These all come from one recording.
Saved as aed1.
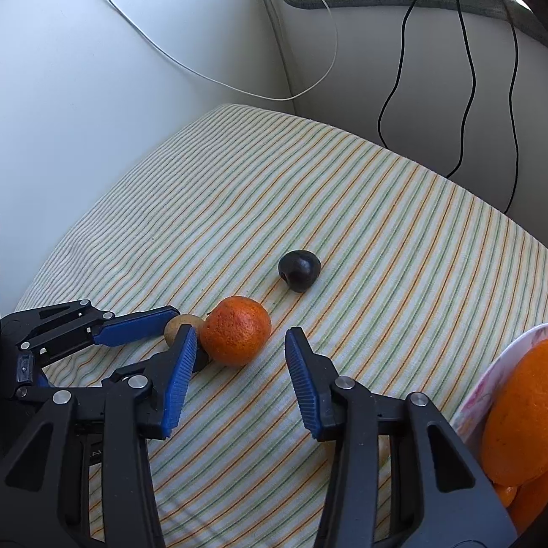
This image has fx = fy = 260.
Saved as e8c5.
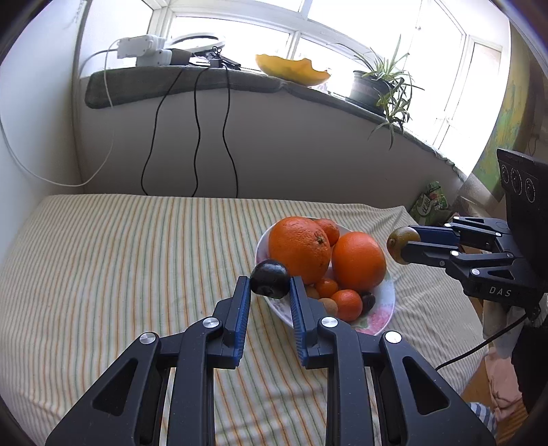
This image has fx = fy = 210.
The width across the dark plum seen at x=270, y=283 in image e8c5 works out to 0.02 metres.
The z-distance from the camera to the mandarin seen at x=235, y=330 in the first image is 0.12 metres.
